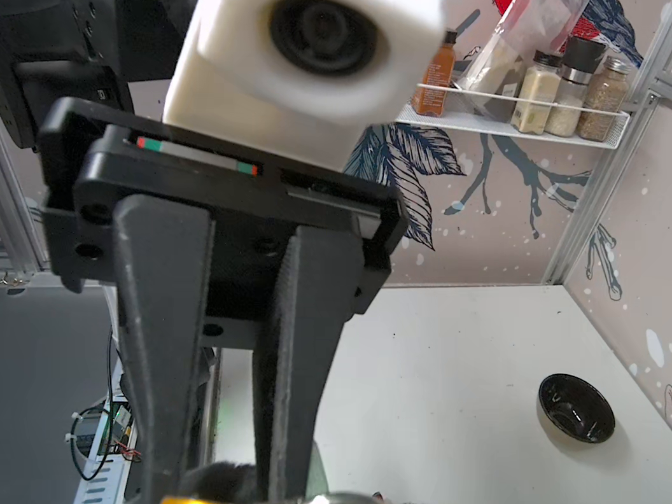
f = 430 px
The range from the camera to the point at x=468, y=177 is 81.3 centimeters.
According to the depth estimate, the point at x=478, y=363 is 70.5 centimeters from the camera.
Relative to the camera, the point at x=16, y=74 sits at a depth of 39.5 centimeters.
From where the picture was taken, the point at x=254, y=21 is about 8.0 centimeters away.
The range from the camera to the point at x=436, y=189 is 82.1 centimeters.
